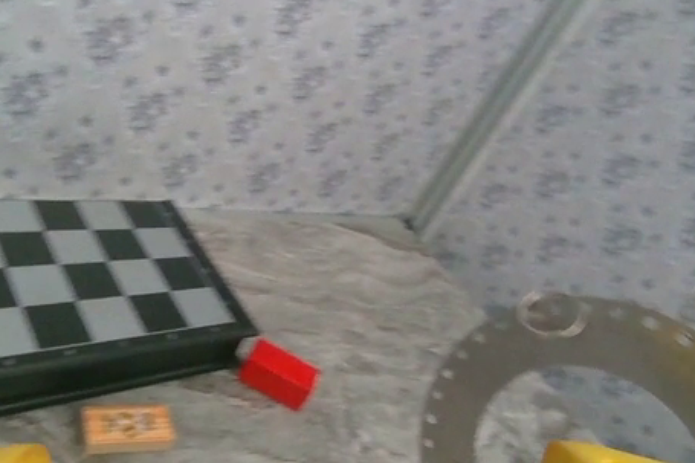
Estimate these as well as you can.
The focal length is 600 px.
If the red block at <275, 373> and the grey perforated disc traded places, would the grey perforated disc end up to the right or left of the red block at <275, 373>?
left
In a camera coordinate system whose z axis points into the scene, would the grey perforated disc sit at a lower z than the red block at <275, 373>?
yes
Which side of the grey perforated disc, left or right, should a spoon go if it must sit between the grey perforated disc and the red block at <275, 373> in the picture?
left
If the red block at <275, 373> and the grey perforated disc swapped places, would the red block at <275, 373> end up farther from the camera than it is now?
no
